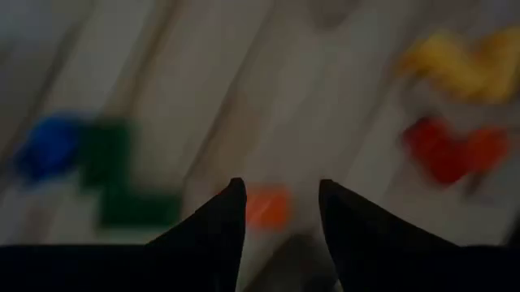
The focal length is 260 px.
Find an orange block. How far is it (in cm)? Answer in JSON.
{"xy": [268, 206], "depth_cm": 23.5}
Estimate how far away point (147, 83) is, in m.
0.24
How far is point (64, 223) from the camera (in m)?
0.24
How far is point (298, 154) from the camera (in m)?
0.25
